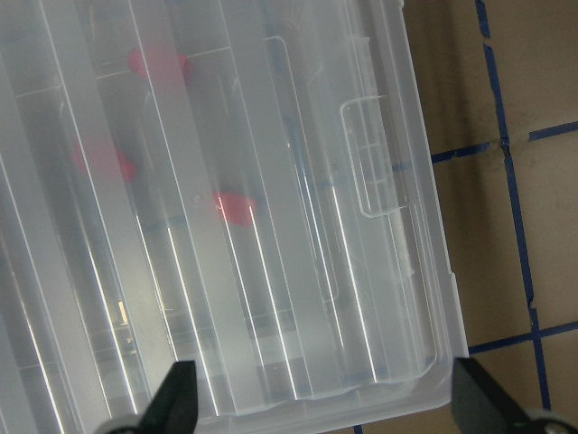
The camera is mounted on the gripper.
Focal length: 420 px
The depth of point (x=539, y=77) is 0.477 m.
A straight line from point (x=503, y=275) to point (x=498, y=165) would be 0.132 m long.
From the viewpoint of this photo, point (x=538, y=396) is 0.522 m away.
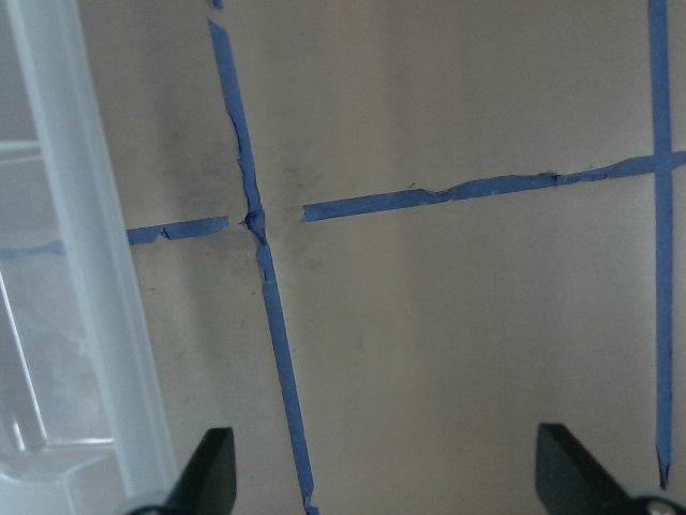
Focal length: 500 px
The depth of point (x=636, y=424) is 0.321 m.
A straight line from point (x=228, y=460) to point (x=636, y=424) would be 0.291 m long.
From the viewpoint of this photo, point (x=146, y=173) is 0.298 m away.
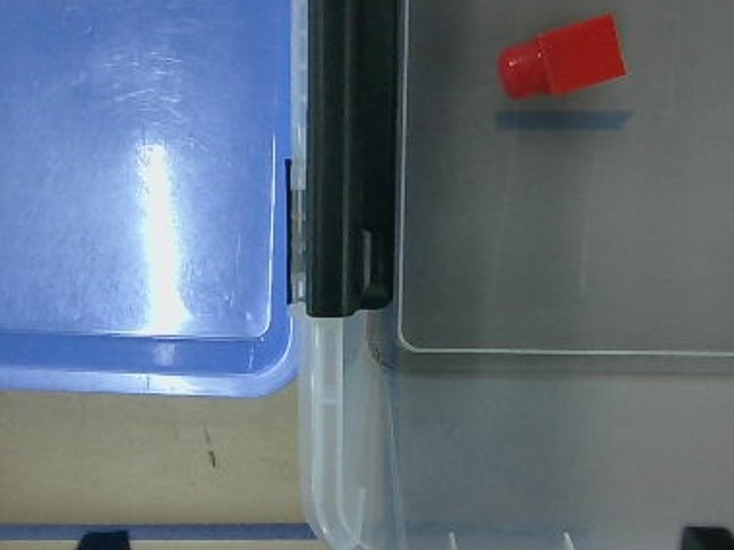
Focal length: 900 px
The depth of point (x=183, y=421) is 0.512 m.
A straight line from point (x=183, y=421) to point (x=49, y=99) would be 0.193 m long.
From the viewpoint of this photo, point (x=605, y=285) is 0.498 m away.
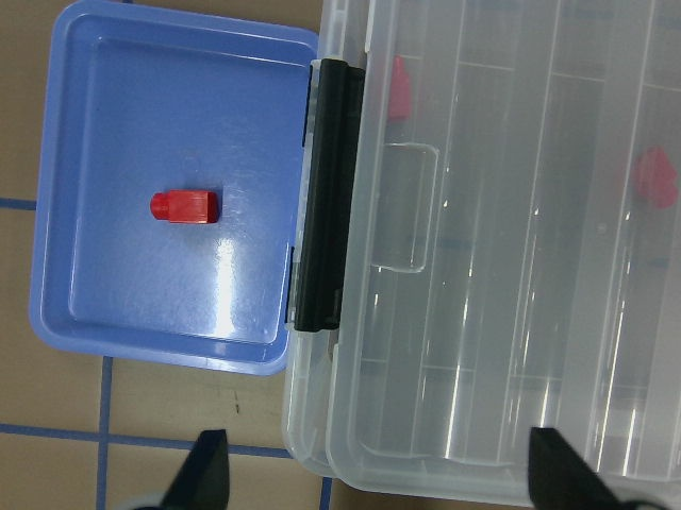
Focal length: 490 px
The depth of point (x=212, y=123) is 0.484 m.
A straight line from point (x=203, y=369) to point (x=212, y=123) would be 0.248 m long.
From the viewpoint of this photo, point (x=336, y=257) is 0.329 m away.
